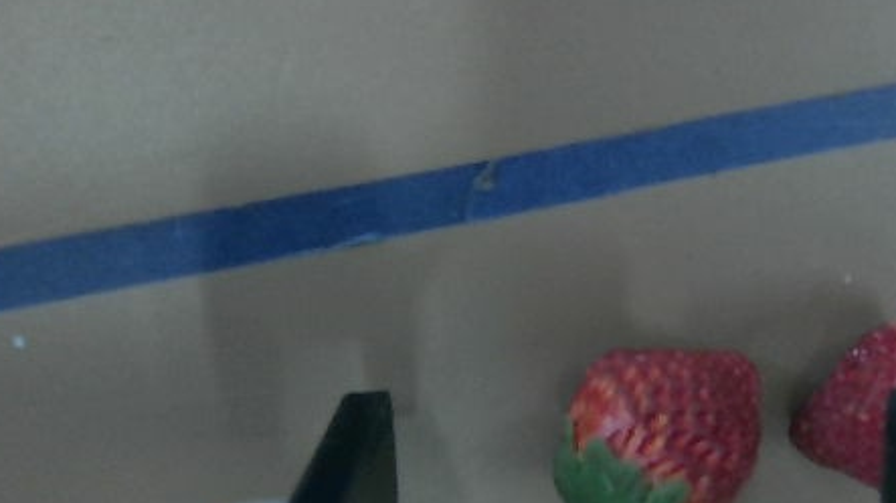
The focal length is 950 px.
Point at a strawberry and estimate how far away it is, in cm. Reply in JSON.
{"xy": [656, 461], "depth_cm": 14.0}
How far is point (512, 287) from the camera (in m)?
0.156
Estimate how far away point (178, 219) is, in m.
0.140
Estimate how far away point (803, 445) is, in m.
0.170
